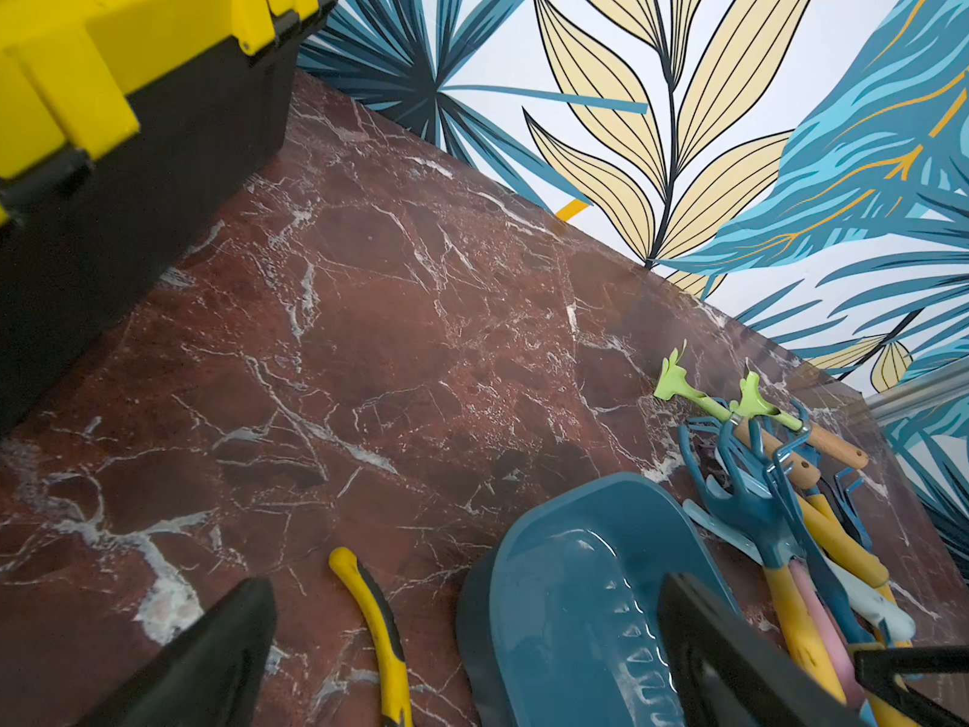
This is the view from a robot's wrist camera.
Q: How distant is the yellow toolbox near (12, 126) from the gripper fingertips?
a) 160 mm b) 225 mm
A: a) 160 mm
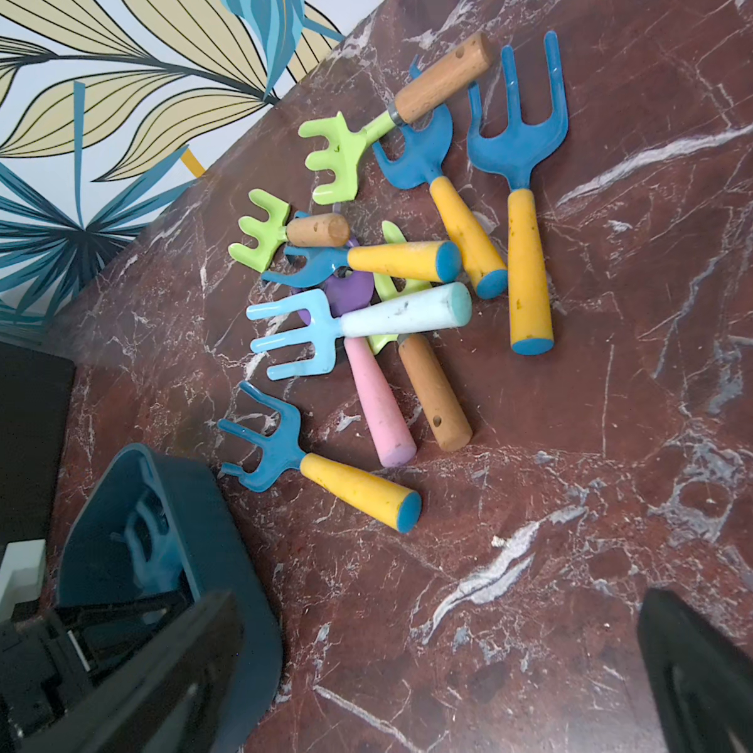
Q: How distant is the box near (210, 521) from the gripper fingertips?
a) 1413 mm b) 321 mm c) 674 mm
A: b) 321 mm
